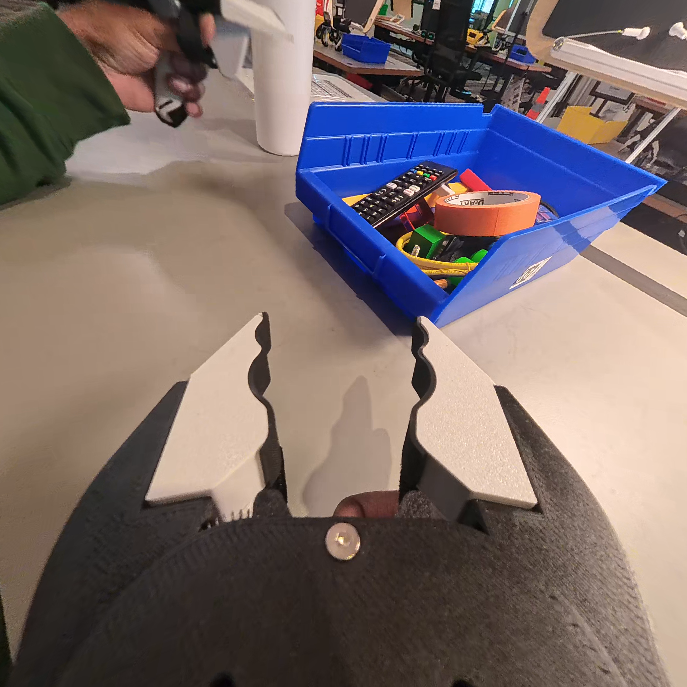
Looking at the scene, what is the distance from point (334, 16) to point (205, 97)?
2.776m

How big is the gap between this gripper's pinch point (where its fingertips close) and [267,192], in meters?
0.267

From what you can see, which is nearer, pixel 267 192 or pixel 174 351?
pixel 174 351

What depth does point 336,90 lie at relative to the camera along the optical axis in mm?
661

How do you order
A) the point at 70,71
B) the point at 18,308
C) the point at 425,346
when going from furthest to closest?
the point at 70,71, the point at 18,308, the point at 425,346

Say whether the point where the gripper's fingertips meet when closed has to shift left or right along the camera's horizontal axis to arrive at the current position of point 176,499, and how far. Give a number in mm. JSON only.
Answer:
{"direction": "left", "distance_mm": 34}

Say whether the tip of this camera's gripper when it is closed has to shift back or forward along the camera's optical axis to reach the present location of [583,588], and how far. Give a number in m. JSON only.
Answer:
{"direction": "back", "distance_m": 0.104}

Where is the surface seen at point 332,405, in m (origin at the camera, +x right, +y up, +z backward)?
(-0.007, -0.042, -0.192)

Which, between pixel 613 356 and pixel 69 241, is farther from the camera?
pixel 613 356

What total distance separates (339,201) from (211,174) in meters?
0.197

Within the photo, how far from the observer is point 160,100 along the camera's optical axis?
0.308m

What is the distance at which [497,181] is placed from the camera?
390mm

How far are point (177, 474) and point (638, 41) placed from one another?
634 millimetres

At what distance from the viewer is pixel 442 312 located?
0.643ft

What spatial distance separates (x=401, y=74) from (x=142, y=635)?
300.5cm

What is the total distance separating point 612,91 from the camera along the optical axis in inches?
74.98

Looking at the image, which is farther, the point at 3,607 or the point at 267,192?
the point at 267,192

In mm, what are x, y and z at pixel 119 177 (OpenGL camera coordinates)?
(-242, 179, -312)

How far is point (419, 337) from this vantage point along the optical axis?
0.409ft

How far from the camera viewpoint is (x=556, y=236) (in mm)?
208

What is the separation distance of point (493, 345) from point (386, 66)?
2.698 meters

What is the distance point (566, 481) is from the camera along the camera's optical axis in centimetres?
6.5

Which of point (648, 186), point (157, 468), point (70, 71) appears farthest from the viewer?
point (648, 186)

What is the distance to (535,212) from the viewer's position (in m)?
0.271

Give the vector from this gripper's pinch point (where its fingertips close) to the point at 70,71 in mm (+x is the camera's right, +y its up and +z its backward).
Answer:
(-227, 213, -88)

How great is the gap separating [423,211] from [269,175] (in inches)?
7.95

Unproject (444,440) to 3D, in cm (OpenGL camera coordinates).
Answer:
(2.6, -2.5, -7.3)
